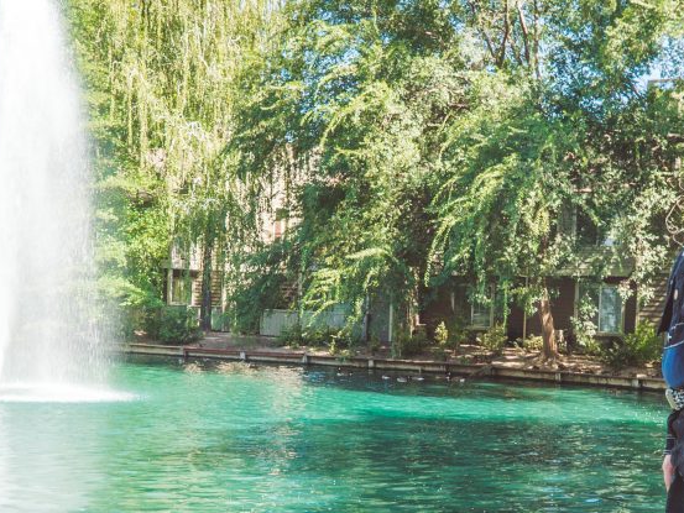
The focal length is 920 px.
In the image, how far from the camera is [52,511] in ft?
30.2

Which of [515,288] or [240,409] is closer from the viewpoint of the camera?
[240,409]

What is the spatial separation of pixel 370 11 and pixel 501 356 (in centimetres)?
1119

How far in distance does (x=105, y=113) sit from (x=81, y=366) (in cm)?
910

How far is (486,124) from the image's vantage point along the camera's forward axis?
22.3 metres

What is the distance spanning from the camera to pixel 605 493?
10978 millimetres

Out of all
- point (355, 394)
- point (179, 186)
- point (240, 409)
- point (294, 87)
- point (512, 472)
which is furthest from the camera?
point (179, 186)

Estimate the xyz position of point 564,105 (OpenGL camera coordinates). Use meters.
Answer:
(5.42, 3.68, -22.84)

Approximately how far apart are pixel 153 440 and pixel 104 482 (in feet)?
10.2

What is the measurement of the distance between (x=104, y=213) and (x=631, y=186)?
16.1 meters

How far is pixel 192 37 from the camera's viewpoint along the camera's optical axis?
2929cm

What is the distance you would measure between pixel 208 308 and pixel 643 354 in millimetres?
16777

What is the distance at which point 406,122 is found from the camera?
2357cm

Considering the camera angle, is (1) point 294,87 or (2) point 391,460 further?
(1) point 294,87

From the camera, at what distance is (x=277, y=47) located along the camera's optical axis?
1056 inches

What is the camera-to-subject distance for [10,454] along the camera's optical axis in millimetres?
12285

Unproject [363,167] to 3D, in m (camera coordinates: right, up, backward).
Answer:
(0.55, 2.33, -24.23)

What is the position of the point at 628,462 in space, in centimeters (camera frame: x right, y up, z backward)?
(404, -292, -1327)

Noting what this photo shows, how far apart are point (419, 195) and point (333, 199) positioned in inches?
105

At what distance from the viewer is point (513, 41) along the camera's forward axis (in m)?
26.4

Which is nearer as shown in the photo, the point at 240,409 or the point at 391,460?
the point at 391,460

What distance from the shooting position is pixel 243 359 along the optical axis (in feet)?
97.3

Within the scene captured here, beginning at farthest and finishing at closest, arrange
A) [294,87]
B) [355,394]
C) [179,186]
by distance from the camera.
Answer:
[179,186] > [294,87] > [355,394]
